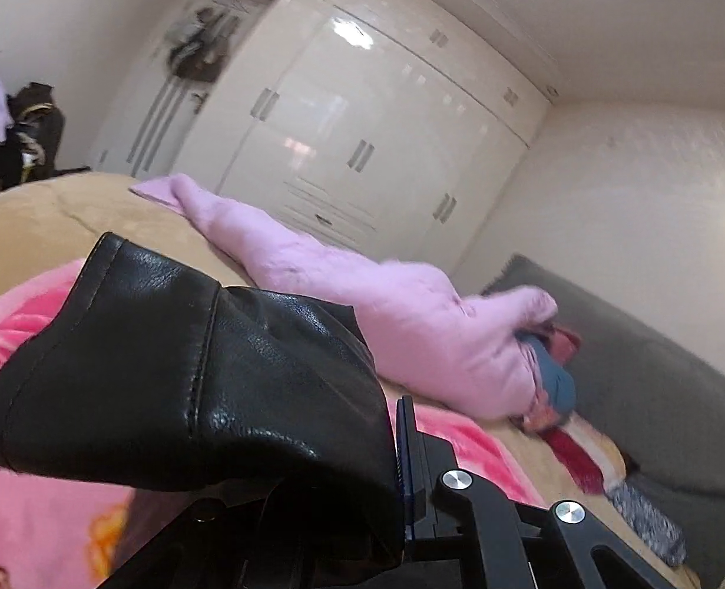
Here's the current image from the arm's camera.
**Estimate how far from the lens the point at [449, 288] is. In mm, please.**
1016 millimeters

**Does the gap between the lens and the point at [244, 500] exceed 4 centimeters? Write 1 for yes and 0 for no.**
1

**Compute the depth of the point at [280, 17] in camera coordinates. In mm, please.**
1984 millimeters

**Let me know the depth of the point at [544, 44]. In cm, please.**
207.0 centimeters

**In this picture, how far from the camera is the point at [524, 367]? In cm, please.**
105.4 centimeters

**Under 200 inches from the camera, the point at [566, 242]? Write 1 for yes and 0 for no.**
1

